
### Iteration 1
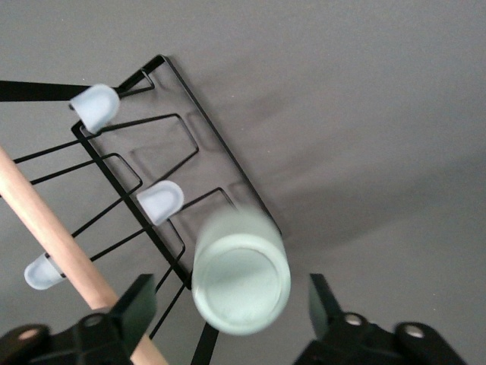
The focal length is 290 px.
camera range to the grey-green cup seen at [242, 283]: 15 centimeters
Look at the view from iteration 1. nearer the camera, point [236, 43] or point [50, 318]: Point [236, 43]
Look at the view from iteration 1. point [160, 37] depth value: 29 centimeters

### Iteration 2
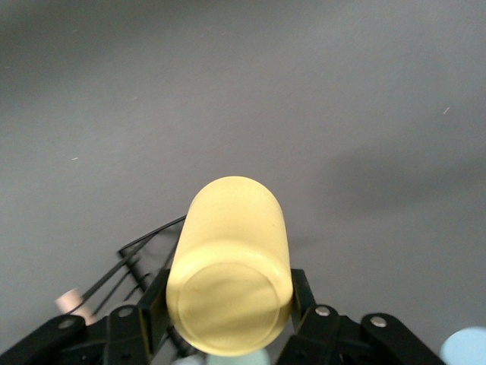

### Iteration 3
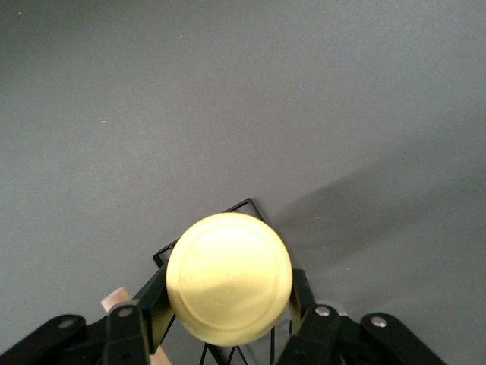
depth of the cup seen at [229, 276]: 14 centimeters
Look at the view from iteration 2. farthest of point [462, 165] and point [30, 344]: Point [462, 165]
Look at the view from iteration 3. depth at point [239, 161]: 32 centimeters
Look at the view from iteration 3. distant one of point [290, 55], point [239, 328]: Point [290, 55]
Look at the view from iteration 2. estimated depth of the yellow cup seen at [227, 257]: 12 centimeters
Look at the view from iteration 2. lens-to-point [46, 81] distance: 40 centimeters
